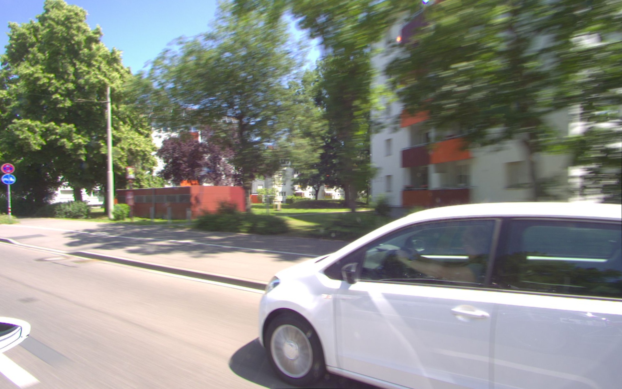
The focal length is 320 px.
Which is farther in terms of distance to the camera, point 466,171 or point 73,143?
point 73,143

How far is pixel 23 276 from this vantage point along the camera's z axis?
256 inches

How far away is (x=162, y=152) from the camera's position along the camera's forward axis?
1522 inches

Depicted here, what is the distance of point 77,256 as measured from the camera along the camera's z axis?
8868 mm

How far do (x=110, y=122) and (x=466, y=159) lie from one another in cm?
2587

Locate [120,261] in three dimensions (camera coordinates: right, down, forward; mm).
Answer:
(-4804, 1483, 8012)

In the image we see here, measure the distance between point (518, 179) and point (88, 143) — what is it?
30.0 m

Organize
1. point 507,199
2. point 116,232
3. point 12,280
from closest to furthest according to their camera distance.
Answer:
point 12,280 → point 116,232 → point 507,199

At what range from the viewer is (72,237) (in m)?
12.5

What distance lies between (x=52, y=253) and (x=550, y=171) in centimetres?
1824

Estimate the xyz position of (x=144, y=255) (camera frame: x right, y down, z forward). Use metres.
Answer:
(-4.36, 1.37, 8.31)

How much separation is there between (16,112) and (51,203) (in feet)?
26.5

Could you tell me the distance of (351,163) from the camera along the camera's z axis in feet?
35.4

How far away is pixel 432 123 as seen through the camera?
8.97 m

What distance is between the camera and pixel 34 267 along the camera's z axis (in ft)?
24.1

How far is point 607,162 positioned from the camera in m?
8.54

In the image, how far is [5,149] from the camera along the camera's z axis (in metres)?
23.1

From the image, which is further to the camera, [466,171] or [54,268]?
[466,171]

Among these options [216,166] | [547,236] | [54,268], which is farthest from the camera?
[216,166]

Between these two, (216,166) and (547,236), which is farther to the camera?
(216,166)

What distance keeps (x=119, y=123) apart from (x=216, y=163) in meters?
10.2

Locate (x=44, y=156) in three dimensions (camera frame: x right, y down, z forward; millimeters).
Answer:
(-21280, -3411, 25400)

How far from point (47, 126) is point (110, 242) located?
1964cm
